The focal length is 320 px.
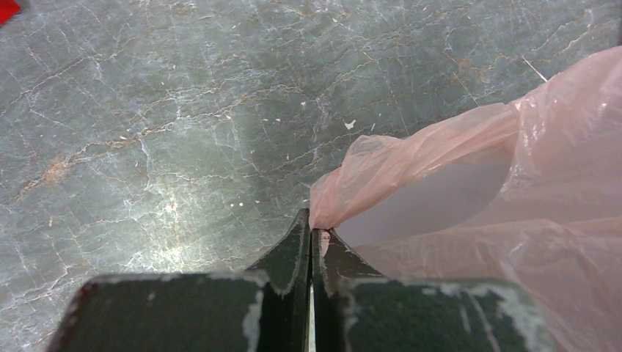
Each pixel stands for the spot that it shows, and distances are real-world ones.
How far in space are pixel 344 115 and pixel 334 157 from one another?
0.126ft

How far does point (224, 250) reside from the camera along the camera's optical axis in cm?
26.4

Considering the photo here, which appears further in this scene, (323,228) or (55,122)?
(55,122)

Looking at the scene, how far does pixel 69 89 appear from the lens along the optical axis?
0.227 meters

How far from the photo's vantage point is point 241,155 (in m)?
0.262

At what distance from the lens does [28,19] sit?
218mm

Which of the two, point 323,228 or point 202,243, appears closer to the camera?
point 323,228

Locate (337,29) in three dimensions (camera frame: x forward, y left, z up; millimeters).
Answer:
(277, -19, 129)

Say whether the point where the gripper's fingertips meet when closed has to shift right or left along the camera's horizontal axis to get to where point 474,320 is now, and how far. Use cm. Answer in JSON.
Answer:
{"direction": "right", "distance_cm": 1.7}

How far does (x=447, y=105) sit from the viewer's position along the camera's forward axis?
31.2cm

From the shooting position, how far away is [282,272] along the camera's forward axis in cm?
7.8

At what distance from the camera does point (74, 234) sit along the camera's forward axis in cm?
23.4

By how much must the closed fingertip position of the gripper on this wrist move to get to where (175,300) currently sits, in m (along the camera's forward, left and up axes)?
(-0.117, 0.012, 0.006)

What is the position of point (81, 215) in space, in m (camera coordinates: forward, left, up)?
(0.234, 0.175, -0.029)

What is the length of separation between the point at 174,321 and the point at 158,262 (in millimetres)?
253

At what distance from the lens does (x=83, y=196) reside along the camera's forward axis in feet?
0.767

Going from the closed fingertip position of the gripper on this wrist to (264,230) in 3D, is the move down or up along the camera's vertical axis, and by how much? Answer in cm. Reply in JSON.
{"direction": "down", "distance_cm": 2.7}

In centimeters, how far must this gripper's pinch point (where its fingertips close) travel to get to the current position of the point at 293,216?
13.1

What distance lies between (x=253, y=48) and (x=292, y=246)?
0.687 feet

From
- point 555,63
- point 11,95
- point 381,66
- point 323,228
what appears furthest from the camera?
point 555,63

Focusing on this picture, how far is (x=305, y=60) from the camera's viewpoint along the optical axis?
0.271 metres

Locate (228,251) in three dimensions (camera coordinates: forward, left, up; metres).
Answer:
(0.265, 0.073, -0.063)

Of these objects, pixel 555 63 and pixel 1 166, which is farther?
pixel 555 63

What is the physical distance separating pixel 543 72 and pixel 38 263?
0.498 m

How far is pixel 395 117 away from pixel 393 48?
63 mm

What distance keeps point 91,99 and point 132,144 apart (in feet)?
0.139

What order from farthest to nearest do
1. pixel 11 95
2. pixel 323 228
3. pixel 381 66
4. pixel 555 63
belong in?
pixel 555 63 → pixel 381 66 → pixel 11 95 → pixel 323 228
